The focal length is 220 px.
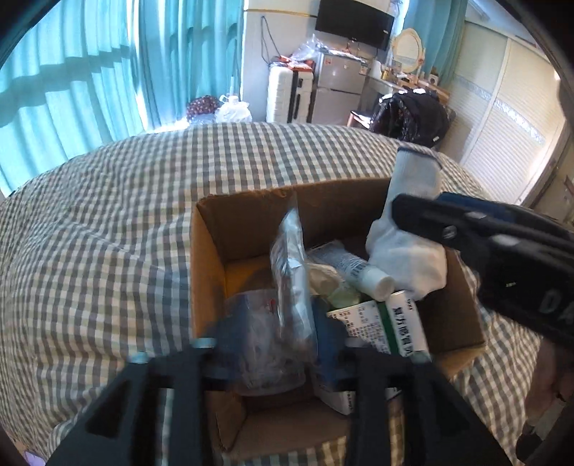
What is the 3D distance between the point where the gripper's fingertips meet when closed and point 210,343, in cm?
5.8

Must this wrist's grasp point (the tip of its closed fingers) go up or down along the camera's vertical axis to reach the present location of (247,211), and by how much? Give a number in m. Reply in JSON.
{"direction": "up", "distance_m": 0.064}

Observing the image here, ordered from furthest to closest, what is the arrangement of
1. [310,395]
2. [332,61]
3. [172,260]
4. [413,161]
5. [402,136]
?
[332,61]
[402,136]
[172,260]
[310,395]
[413,161]

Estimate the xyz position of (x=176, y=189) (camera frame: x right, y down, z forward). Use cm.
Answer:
(-15.0, -8.3, 29.5)

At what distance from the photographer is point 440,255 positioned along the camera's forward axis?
15.0 cm

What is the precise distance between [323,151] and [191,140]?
0.238 metres

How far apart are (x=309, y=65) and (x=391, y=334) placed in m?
1.817

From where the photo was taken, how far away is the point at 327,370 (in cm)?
6.9

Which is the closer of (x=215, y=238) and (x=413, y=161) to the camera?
(x=413, y=161)

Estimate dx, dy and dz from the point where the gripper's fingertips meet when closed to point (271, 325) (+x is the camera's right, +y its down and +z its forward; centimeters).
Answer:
(-0.5, 2.8, 3.6)

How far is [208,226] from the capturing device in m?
0.186

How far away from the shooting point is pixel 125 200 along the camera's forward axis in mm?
281

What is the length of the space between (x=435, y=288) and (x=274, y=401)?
0.591 ft

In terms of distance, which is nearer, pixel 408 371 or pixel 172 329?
pixel 408 371

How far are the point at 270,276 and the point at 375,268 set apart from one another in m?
0.123

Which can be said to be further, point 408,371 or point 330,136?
point 330,136

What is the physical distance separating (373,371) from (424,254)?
0.125 meters

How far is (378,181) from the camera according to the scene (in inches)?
7.45

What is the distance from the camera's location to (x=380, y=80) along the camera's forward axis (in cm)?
136.6

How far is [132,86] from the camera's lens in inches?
45.49

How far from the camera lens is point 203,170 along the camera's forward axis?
1.029 ft

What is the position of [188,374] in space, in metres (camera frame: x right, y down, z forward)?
(-0.030, 0.043, 0.060)

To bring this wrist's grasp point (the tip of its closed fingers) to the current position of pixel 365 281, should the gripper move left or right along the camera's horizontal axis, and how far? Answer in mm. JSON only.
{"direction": "right", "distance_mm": 63}

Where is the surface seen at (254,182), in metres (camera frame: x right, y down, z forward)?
(-0.036, -0.094, 0.314)

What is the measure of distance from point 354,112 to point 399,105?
40.3cm

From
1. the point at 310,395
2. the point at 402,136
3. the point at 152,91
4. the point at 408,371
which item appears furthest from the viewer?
the point at 152,91

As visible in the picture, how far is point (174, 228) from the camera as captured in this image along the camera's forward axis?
26.4 centimetres
